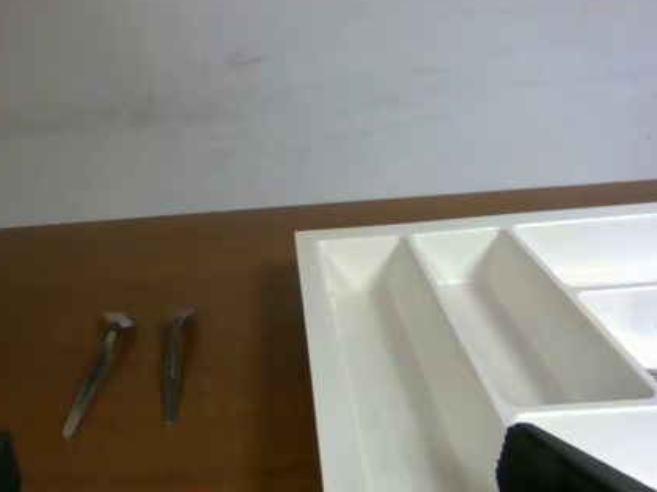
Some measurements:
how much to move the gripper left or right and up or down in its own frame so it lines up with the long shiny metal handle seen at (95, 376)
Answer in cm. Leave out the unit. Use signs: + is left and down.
[12.5, 16.3]
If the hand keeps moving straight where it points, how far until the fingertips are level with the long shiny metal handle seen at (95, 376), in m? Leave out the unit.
0.235
